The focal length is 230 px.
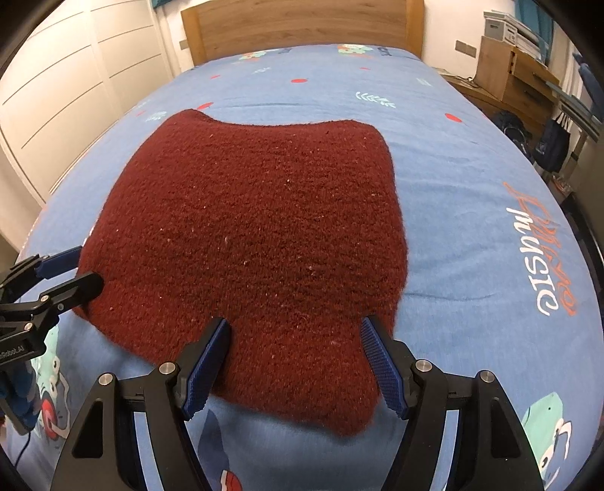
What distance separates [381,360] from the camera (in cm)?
8.0

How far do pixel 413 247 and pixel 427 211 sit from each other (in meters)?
0.05

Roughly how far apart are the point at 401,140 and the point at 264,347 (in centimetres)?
31.9

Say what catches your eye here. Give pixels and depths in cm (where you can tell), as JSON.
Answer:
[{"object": "wooden headboard", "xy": [302, 27]}, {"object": "dark red knitted garment", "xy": [256, 234], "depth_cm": 13.0}, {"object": "blue printed bed cover", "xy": [471, 181], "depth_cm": 22.6}]

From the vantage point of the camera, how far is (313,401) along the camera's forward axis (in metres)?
0.10

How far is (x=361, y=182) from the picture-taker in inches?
5.26

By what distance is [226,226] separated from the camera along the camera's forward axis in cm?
13.6

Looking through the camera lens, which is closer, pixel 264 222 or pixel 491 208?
pixel 264 222

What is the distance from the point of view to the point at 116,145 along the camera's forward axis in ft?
1.39

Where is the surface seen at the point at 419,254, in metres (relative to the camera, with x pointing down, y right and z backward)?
(-0.004, 0.103, -0.178)

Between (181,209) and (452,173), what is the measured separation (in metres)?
0.30

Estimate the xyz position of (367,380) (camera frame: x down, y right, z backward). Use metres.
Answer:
(0.058, 0.034, -0.098)

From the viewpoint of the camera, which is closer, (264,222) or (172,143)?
(264,222)

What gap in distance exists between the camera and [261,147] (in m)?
0.16

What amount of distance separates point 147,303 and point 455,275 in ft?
0.76

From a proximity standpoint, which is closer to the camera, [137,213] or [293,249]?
[293,249]

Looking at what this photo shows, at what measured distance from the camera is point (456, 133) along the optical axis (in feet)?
0.98

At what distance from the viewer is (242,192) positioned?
143mm
